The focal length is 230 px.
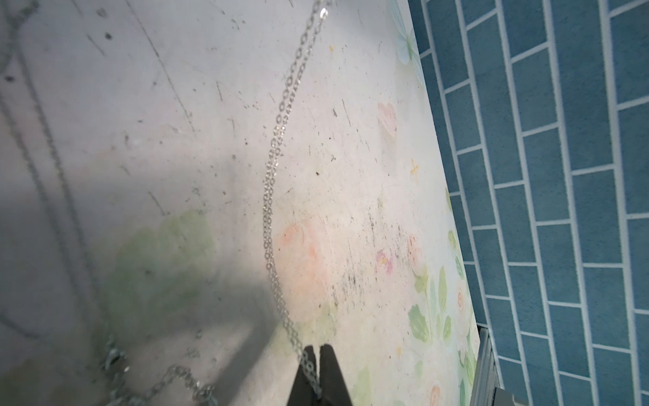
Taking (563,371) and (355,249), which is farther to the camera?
(563,371)

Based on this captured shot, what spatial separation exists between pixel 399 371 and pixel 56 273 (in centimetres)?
21.3

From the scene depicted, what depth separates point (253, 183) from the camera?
108 millimetres

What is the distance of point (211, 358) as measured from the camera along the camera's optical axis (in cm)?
8.3

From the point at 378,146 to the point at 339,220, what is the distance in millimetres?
87

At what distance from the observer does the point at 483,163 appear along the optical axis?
369mm

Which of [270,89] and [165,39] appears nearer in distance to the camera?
[165,39]

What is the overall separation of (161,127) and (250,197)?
0.040 metres

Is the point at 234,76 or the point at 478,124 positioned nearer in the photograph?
the point at 234,76

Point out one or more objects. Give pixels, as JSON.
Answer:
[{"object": "thin silver chain necklace", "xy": [270, 195]}]

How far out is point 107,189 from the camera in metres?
0.069

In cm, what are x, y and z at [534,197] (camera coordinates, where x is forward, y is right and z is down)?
(34.4, 30.1, -0.6)

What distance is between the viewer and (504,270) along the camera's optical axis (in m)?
0.392

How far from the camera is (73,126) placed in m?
0.066

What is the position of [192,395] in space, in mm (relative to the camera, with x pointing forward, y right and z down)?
(77, -46, 63)

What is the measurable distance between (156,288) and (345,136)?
0.451 ft

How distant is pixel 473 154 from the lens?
37.3 cm

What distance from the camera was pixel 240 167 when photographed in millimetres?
104
